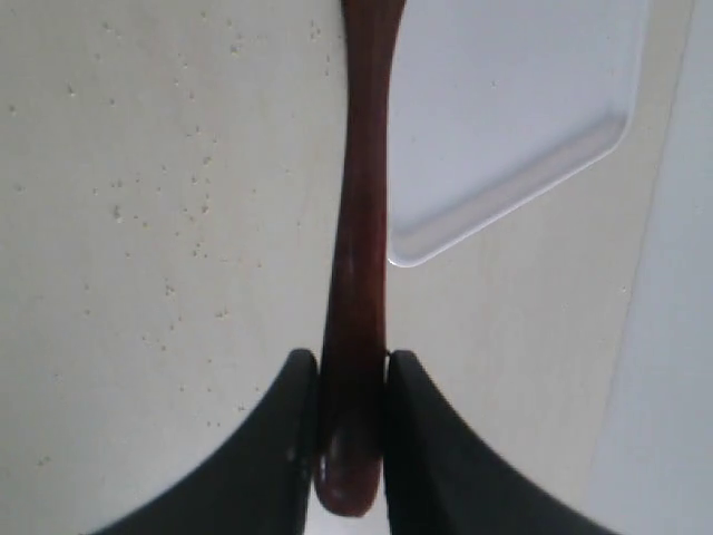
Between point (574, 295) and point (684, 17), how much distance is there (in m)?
0.260

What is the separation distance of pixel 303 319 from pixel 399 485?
0.252 metres

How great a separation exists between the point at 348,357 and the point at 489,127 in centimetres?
29.8

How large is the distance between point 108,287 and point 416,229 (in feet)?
0.633

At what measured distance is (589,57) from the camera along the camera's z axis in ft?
1.326

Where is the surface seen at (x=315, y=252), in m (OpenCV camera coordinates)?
(-0.023, 0.005, 0.326)

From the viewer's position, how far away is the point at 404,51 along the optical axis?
305mm

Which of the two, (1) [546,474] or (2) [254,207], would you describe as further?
(1) [546,474]

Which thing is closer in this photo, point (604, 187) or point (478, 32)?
point (478, 32)

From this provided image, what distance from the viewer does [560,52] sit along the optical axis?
0.384 metres

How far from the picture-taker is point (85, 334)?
0.262m

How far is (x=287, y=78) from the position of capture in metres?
0.272

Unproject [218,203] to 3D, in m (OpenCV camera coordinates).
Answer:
(-0.068, -0.021, 0.276)

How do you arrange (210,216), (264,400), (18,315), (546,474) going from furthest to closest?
(546,474) → (210,216) → (18,315) → (264,400)

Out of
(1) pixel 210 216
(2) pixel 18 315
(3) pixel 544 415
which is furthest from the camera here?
(3) pixel 544 415

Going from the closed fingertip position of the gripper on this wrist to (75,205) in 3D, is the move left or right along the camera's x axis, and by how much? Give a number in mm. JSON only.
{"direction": "left", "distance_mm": 119}

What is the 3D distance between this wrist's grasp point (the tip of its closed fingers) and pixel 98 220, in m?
0.174

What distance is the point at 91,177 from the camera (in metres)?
0.236

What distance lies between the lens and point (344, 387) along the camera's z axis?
10.5 centimetres

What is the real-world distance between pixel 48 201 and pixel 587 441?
27.96 inches

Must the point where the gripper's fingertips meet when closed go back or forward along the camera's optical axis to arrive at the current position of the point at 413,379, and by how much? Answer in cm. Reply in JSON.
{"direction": "back", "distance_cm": 1.9}

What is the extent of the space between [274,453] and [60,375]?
0.227 meters

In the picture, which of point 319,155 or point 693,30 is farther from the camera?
point 693,30

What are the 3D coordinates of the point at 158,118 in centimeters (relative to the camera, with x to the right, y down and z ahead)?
(-8.6, -5.5, 24.4)

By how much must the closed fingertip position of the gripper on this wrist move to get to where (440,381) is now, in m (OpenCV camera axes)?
(0.073, 0.083, 0.340)

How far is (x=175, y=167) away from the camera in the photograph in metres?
0.256

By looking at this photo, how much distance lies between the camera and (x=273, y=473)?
2.84 inches
